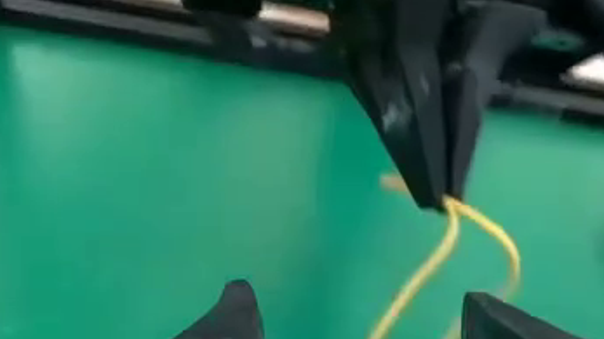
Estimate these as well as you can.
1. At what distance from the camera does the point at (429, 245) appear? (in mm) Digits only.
346
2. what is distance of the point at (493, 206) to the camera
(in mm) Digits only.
391
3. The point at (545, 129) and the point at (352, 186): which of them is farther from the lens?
point at (545, 129)
